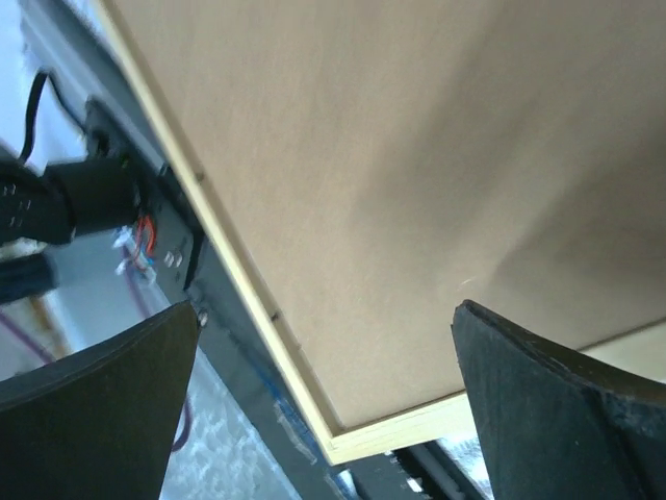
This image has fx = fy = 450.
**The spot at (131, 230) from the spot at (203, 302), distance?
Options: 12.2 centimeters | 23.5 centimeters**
12.2 centimeters

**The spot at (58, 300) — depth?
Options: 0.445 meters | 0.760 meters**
0.760 meters

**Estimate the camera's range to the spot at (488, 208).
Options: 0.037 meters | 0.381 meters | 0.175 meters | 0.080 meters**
0.175 meters

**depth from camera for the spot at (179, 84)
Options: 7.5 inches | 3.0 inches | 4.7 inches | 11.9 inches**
11.9 inches

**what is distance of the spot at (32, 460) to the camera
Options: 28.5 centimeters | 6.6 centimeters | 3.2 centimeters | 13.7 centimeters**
6.6 centimeters

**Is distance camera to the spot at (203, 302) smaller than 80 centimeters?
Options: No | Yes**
Yes

